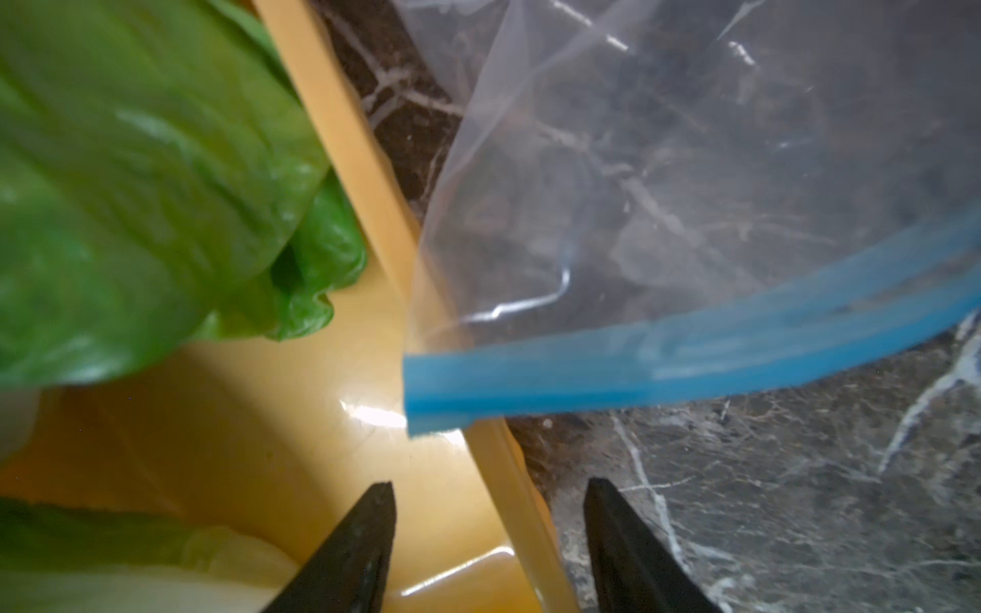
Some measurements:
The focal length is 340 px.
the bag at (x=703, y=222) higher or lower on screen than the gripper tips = Higher
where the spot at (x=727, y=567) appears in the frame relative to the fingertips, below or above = Below
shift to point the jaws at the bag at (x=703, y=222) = Right by 7.8 centimetres, then up by 5.7 centimetres
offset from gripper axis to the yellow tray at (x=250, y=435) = Left by 10.7 centimetres, then down by 2.9 centimetres
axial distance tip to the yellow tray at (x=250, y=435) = 4.8 centimetres
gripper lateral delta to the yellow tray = Left by 10.7 centimetres
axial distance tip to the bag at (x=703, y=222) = 6.4 centimetres
